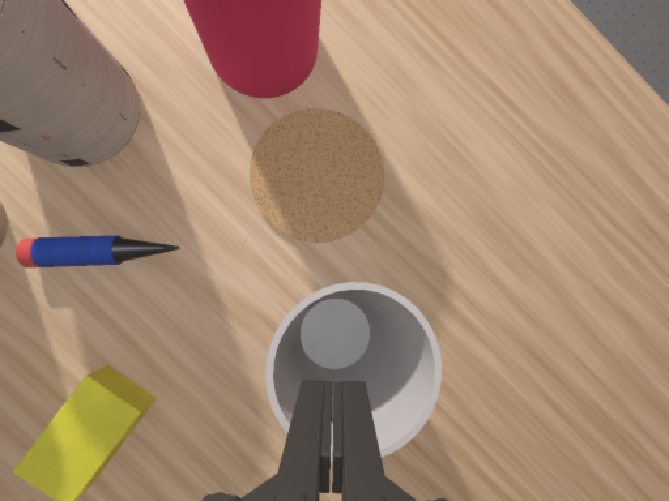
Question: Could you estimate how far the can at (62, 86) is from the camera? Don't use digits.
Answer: sixteen centimetres

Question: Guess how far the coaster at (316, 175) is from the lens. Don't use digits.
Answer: twenty-three centimetres

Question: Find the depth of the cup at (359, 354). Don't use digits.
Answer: twenty-three centimetres

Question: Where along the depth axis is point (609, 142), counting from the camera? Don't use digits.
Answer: twenty-six centimetres

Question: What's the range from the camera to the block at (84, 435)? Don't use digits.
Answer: nineteen centimetres

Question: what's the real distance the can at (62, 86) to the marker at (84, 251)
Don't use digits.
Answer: nine centimetres

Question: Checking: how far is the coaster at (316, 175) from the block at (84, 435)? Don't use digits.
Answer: twenty centimetres

